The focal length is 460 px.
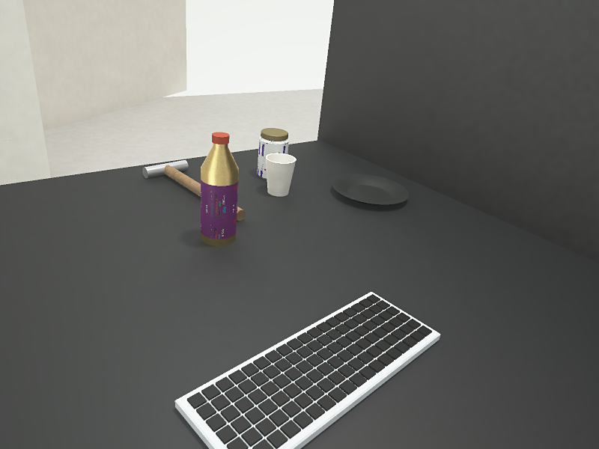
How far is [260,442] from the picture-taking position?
475mm

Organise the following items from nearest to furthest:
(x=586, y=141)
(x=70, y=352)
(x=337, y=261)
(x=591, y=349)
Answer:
(x=70, y=352) < (x=591, y=349) < (x=337, y=261) < (x=586, y=141)

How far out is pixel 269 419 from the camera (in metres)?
0.505

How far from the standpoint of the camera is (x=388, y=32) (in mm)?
1226

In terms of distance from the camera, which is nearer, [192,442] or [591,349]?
[192,442]

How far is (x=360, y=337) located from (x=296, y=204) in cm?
46.9

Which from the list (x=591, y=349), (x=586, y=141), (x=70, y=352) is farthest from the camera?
(x=586, y=141)

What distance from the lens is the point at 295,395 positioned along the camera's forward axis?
0.535 m

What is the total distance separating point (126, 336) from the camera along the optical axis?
2.026ft

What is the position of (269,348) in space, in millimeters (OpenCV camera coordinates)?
(-39, 164, 605)

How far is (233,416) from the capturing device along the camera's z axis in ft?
1.641

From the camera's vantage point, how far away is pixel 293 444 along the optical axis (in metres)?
0.480

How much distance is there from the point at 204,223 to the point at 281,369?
0.361 m

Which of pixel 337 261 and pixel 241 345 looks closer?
pixel 241 345

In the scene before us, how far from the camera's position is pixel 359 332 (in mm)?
646

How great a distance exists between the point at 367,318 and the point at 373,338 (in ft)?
0.153

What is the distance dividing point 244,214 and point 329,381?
0.471 meters

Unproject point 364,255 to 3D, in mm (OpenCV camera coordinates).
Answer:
(124, 59, 875)

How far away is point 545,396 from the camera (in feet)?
1.953

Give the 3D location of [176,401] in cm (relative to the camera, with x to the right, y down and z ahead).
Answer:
(-13.9, 20.0, 51.6)

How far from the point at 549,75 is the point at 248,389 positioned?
86.2cm

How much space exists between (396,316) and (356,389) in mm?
166
